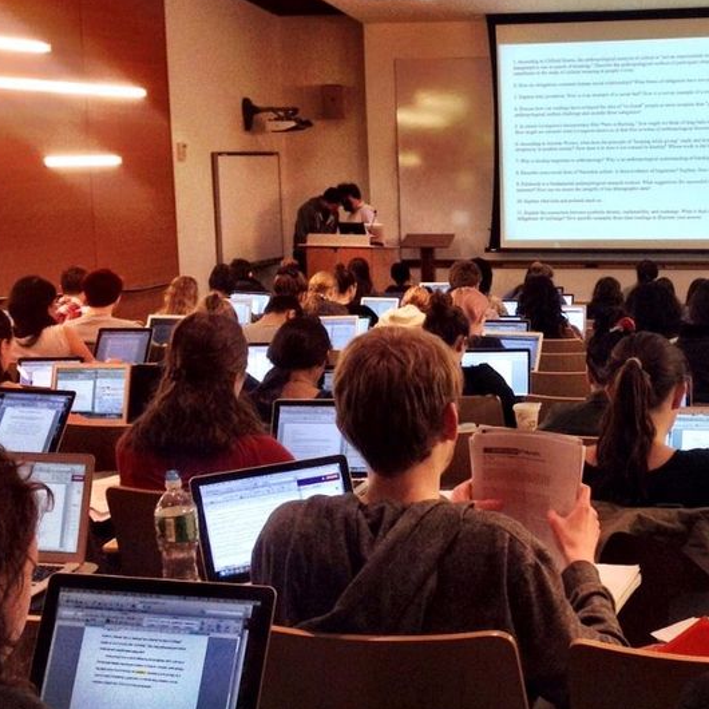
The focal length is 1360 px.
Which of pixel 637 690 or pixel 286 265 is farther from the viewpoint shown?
pixel 286 265

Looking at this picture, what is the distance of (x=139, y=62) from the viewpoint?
12723mm

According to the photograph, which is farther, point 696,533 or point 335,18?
point 335,18

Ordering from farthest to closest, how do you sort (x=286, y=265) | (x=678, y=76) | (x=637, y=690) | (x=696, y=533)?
(x=678, y=76) → (x=286, y=265) → (x=696, y=533) → (x=637, y=690)

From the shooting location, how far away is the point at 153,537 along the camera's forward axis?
3.69 metres

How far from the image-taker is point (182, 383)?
376 cm

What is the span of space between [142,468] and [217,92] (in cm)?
1152

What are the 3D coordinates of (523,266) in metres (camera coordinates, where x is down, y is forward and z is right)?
(-1.01, 15.62, 1.95)

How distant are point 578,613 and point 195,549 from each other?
1.10 metres

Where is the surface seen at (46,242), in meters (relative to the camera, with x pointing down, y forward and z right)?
(-0.90, 11.06, -2.50)

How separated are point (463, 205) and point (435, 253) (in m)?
0.65

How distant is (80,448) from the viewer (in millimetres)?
5101

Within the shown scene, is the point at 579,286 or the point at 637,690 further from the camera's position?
the point at 579,286

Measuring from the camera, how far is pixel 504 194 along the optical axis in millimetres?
15383

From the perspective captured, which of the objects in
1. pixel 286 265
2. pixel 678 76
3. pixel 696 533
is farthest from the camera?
pixel 678 76

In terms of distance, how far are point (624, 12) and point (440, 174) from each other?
2772mm

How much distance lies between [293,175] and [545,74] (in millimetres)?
3757

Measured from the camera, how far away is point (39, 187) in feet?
36.0

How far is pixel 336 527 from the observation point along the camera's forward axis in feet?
7.55

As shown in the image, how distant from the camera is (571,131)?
14.9 metres

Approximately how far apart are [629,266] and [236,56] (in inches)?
198

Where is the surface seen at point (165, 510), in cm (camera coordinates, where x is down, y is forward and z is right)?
(37, 321, -45)

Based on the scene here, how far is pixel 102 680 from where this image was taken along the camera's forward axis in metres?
2.11
